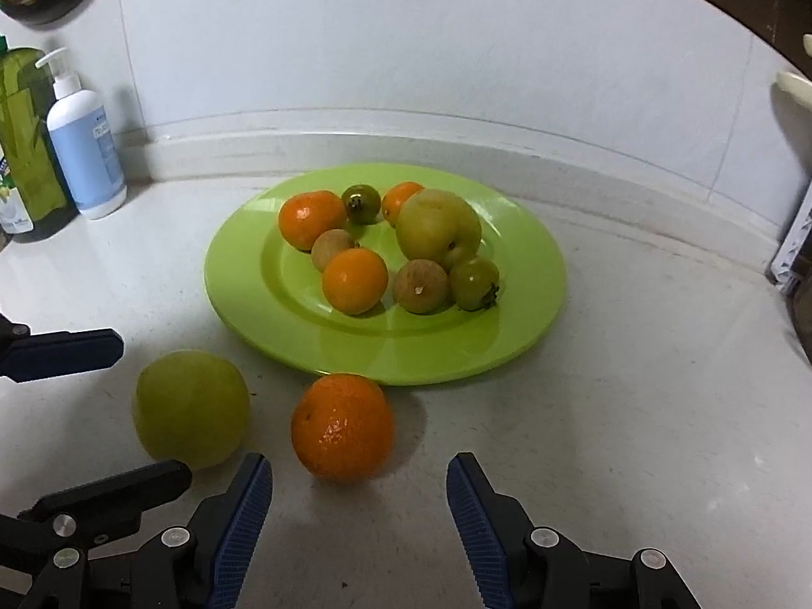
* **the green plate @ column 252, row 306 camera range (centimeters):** 20
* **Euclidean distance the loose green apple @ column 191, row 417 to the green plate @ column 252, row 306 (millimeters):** 86
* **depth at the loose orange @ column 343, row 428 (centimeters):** 13
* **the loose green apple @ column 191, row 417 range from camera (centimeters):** 13
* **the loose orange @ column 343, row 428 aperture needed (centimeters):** 4
